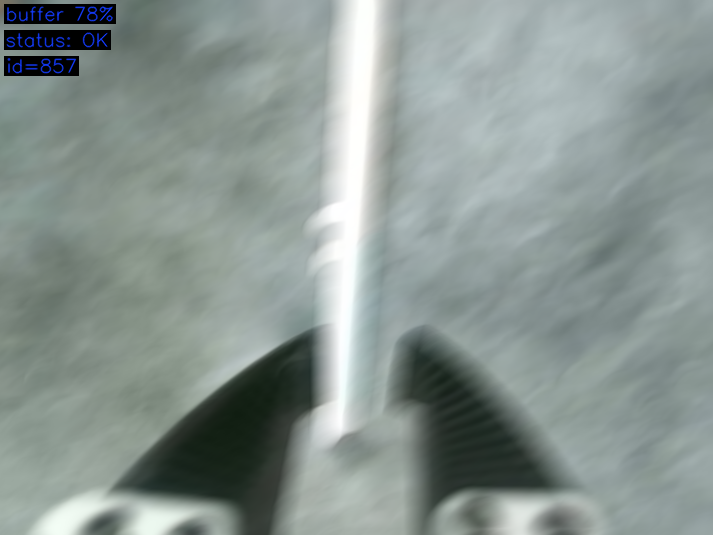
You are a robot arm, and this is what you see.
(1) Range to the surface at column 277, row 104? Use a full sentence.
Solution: In camera coordinates, the surface at column 277, row 104 has a depth of 143 millimetres.
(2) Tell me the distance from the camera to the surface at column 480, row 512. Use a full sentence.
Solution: Relative to the camera, the surface at column 480, row 512 sits at a depth of 76 millimetres.
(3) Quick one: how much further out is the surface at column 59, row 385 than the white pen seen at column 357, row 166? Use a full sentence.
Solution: The difference in camera distance, the surface at column 59, row 385 minus the white pen seen at column 357, row 166, is 28 millimetres.
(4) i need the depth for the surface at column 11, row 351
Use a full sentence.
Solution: The camera is separated from the surface at column 11, row 351 by 166 millimetres.
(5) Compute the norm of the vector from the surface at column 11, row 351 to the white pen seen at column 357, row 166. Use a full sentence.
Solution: Between the surface at column 11, row 351 and the white pen seen at column 357, row 166, the distance is 130 millimetres.
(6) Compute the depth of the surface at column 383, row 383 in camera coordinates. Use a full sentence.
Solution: The surface at column 383, row 383 is at a depth of 176 millimetres.
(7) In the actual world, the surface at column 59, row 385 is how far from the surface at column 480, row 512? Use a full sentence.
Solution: The estimated distance from the surface at column 480, row 512 to the surface at column 59, row 385 is 154 millimetres.
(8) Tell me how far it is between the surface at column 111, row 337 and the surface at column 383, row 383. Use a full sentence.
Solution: The Euclidean distance from the surface at column 111, row 337 to the surface at column 383, row 383 measures 92 millimetres.
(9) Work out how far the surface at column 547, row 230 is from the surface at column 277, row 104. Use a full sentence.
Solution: A straight line from the surface at column 547, row 230 to the surface at column 277, row 104 would be 90 millimetres long.
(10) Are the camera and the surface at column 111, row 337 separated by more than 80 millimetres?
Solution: Yes
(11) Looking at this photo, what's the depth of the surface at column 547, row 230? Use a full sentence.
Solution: From the lens, the surface at column 547, row 230 is about 158 millimetres away.
